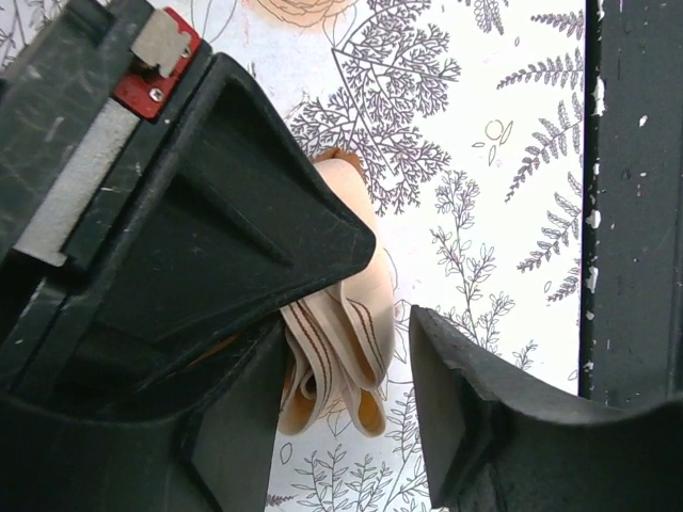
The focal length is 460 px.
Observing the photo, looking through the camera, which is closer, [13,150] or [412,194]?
[13,150]

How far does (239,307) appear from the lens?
4.51 inches

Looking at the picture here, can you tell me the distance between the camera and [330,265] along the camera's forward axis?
135 mm

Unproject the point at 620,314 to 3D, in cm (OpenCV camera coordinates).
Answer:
(12.1, 2.5, 19.4)

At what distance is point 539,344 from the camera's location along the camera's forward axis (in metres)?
0.19

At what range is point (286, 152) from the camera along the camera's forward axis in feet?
0.36

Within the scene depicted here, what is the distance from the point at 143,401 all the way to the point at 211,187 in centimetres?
4.8

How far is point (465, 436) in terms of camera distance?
76 mm

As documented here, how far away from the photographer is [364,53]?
0.17m

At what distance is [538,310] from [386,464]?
0.296 ft

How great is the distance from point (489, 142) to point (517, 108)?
0.02 meters

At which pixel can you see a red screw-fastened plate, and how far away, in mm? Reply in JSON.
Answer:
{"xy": [155, 80], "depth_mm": 81}

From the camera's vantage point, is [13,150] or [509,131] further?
[509,131]

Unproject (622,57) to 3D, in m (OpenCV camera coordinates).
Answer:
(0.111, -0.078, 0.177)

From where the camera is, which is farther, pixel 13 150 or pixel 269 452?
pixel 269 452

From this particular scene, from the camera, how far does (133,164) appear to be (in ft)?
0.26

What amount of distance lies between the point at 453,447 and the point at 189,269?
6.7cm

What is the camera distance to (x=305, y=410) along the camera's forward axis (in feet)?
0.51
